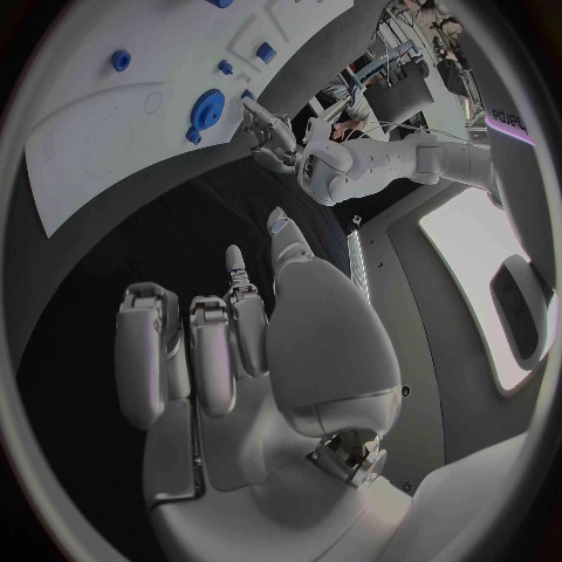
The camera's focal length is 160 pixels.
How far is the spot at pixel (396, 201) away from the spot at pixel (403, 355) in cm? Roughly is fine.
221 cm

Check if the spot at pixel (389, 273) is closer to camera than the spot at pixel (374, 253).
yes

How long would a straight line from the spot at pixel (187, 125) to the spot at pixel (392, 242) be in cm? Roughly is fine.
246 cm

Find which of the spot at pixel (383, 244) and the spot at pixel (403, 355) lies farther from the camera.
the spot at pixel (383, 244)

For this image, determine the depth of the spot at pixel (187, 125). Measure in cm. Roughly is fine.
18 cm

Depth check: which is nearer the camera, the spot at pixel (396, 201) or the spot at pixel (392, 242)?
the spot at pixel (392, 242)

